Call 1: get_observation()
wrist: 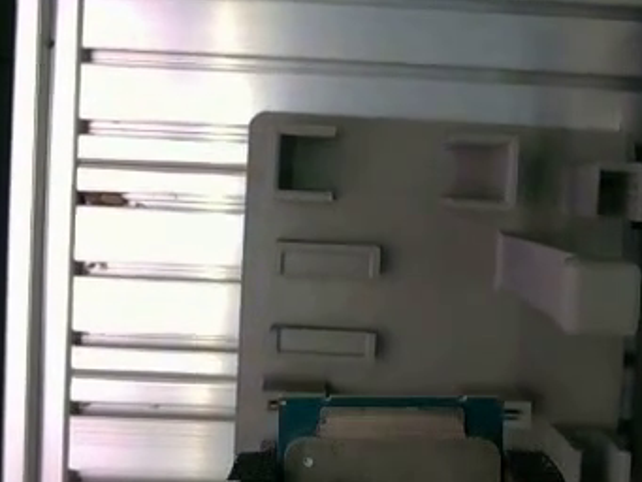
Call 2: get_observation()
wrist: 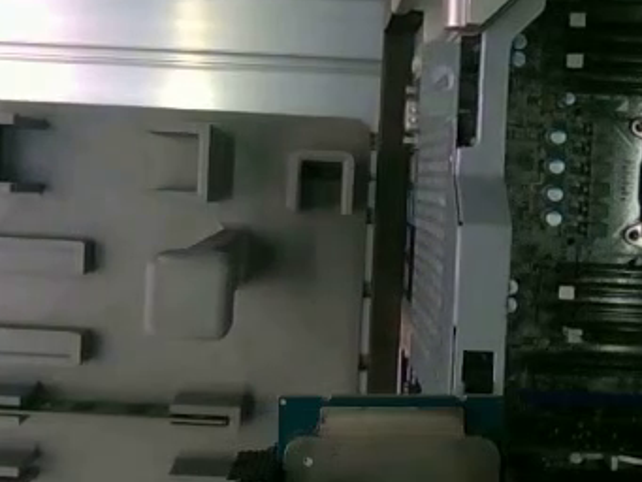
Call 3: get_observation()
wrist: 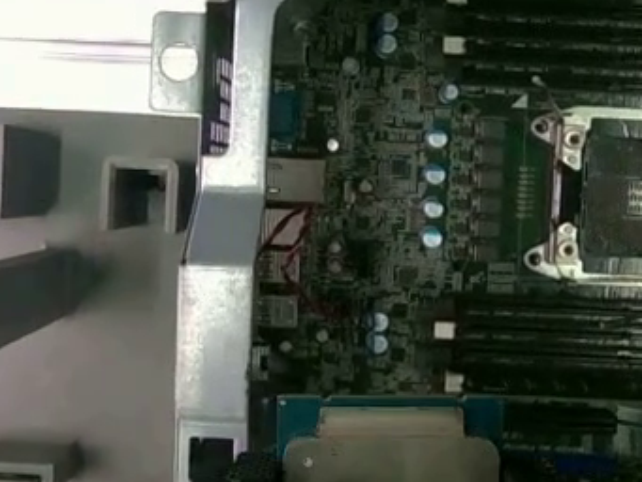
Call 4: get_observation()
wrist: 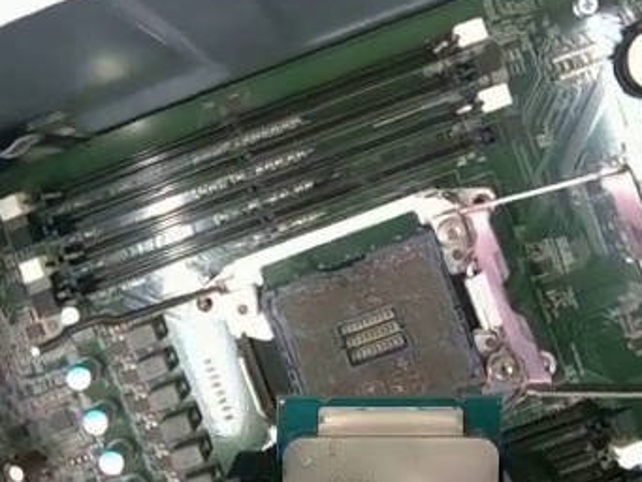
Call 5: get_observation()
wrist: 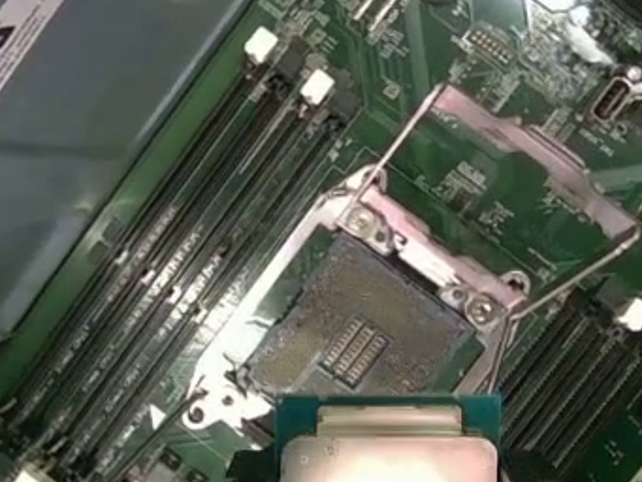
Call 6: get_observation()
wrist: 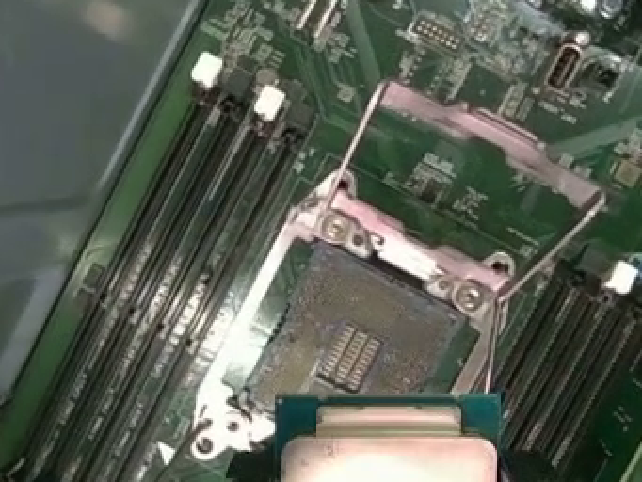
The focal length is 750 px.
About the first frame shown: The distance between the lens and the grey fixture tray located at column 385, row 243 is 413 mm.
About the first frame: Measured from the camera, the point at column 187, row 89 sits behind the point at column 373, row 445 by 271 mm.
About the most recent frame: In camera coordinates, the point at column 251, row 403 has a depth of 239 mm.
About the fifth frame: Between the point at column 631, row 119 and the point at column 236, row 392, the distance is 151 mm.
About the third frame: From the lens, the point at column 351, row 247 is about 317 mm away.
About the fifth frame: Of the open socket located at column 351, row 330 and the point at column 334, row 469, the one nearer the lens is the point at column 334, row 469.
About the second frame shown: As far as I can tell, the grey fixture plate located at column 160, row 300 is 258 mm from the camera.
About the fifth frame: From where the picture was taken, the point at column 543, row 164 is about 230 mm away.
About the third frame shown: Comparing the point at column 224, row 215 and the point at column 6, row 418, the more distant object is the point at column 6, row 418.
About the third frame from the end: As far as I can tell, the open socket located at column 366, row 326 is 240 mm from the camera.
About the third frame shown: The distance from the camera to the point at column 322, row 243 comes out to 318 mm.
